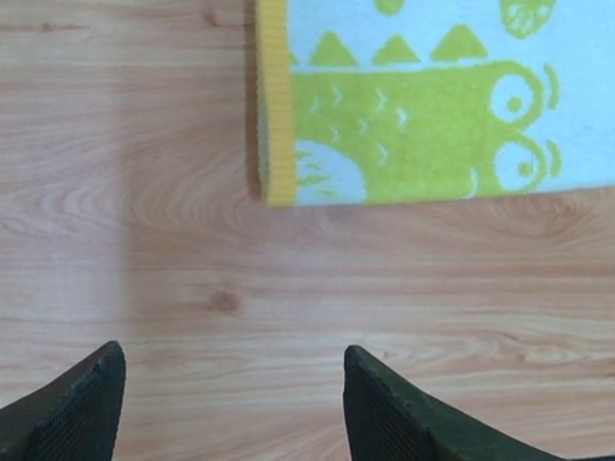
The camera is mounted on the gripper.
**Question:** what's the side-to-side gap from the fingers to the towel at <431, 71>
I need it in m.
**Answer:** right by 0.099 metres

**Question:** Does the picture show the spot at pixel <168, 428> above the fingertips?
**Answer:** no

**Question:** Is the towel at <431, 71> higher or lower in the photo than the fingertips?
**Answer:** higher

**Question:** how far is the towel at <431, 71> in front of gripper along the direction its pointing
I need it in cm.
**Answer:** 18.7 centimetres

